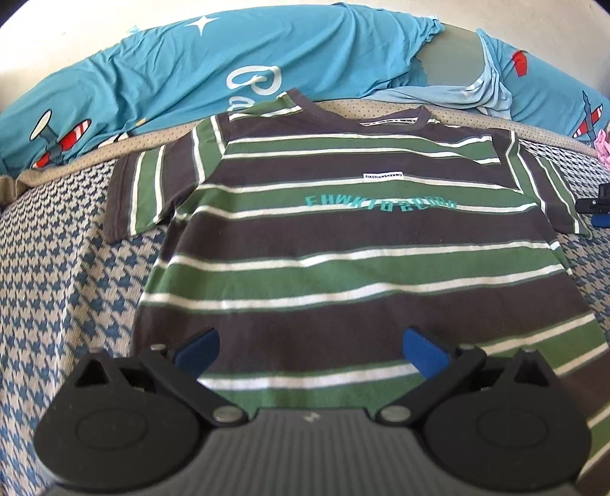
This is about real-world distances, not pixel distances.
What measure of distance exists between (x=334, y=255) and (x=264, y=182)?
10.6 centimetres

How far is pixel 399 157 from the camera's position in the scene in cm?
27.2

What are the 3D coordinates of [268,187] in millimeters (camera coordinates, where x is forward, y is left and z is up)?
(250, 39, 69)

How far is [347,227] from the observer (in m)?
0.22

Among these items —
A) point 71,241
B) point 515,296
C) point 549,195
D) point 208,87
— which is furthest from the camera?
point 208,87

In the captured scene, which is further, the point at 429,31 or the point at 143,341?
the point at 429,31

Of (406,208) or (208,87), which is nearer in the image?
(406,208)

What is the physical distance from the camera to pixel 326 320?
0.17 meters

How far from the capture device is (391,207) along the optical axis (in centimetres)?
22.6

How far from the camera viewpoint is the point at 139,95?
30.1 cm

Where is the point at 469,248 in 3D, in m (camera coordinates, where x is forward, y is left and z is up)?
(0.201, -0.126, 0.012)

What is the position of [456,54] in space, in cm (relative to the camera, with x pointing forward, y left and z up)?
(31.9, -23.3, 33.5)

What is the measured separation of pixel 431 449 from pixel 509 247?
0.22 m

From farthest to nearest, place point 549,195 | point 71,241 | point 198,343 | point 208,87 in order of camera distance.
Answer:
point 208,87, point 549,195, point 71,241, point 198,343

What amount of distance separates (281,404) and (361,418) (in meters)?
0.09

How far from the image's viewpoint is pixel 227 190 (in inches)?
9.67

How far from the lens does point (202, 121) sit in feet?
1.05

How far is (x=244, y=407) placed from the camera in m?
0.14

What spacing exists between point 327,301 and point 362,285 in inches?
1.01

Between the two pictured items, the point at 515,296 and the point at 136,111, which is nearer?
the point at 515,296

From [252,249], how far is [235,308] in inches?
1.99

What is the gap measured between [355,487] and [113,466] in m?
0.05

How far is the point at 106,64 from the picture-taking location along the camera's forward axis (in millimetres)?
259
